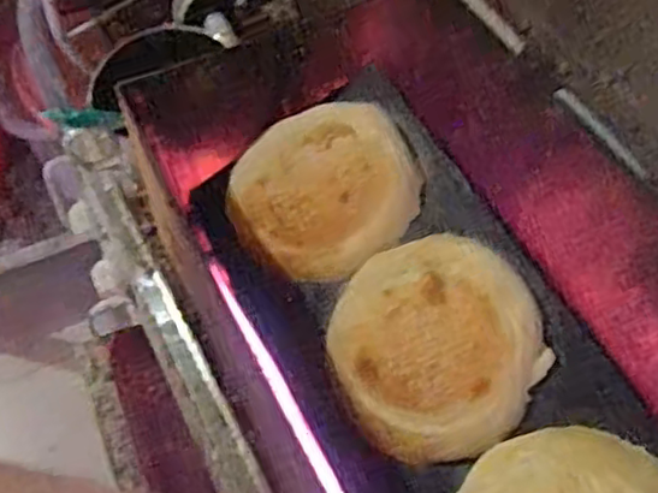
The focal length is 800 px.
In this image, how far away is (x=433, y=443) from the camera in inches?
19.69

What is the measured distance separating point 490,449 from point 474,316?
81 millimetres

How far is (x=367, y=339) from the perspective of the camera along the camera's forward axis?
52.9 cm

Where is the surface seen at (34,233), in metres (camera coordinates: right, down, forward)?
(-0.498, -0.021, 1.337)

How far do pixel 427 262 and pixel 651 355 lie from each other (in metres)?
0.189

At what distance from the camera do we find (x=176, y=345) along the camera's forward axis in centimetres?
69.1

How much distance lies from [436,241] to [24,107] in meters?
0.839

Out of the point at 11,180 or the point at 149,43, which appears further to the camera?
the point at 11,180

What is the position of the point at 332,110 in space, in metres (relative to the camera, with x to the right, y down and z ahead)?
(0.003, -0.107, 0.624)

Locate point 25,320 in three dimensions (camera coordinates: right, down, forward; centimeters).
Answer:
(-52.9, 12.9, 138.0)

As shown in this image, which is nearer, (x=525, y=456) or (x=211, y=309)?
(x=525, y=456)

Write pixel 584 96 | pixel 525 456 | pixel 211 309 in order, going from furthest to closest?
pixel 211 309
pixel 584 96
pixel 525 456

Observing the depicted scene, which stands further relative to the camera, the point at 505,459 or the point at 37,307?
the point at 37,307

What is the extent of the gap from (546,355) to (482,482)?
9.3 centimetres

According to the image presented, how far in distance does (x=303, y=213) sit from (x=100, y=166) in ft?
0.887

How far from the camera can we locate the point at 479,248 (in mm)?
540

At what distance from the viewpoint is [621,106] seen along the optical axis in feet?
1.787

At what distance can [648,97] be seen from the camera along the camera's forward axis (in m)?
0.532

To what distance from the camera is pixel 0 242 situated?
131.9 cm

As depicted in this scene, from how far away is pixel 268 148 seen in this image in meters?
0.632

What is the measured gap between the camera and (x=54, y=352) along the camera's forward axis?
4.664 feet

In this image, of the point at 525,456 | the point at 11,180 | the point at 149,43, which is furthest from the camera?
the point at 11,180

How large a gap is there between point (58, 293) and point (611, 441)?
1082mm
